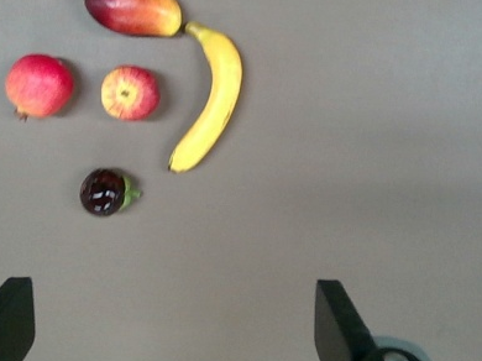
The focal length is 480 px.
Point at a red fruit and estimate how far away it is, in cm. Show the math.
Location: (40, 84)
Edge pixels: (9, 100), (69, 70)
Size in pixels = √((69 - 9)² + (100 - 70)²) = 67 px
Physical size ≈ 8.0 cm
Depth = focal length × physical size / size in pixels = 480 × 8.0 / 67 = 57.3 cm
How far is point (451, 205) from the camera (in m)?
0.624
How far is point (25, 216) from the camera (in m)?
0.656
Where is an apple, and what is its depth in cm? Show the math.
Location: (130, 87)
Edge pixels: (101, 93), (158, 93)
Size in pixels = 158 - 101 = 57 px
Physical size ≈ 6.7 cm
Depth = focal length × physical size / size in pixels = 480 × 6.7 / 57 = 56.4 cm
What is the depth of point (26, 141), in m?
0.647
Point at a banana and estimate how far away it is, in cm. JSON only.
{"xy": [220, 51], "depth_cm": 58.8}
